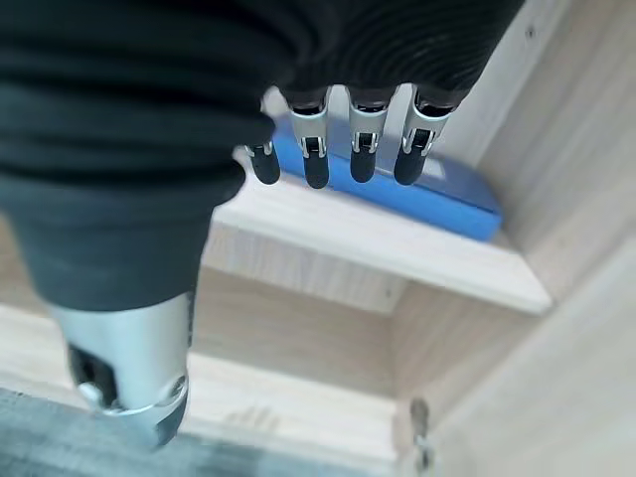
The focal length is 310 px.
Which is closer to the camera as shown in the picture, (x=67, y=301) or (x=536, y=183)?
(x=67, y=301)

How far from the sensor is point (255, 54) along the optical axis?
0.165ft

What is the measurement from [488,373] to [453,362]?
4.9 centimetres

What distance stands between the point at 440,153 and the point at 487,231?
0.19 metres

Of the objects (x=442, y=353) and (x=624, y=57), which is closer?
(x=624, y=57)

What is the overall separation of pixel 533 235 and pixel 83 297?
1.184 ft

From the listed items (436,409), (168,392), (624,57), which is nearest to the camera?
(168,392)

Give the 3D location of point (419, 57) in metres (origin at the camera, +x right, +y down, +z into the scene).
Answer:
(0.026, -0.043, 0.069)

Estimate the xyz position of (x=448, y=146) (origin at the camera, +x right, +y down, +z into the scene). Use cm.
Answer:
(21.2, -15.5, 45.8)

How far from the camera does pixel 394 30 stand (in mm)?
63

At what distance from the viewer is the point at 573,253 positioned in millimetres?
265

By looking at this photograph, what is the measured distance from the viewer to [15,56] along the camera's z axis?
0.04 m

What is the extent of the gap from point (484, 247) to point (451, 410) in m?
0.18

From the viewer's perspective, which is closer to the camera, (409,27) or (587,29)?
(409,27)

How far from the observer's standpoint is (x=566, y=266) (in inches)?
10.50

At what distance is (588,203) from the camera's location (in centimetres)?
26.3

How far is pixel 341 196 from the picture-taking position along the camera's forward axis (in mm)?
304

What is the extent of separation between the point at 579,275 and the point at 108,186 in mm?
330

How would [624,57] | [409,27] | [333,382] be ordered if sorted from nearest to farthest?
[409,27] < [624,57] < [333,382]

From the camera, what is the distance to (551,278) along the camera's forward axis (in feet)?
0.91

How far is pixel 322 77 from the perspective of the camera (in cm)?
7.5

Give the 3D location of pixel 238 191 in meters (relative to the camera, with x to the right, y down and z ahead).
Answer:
(-0.015, -0.014, 0.070)
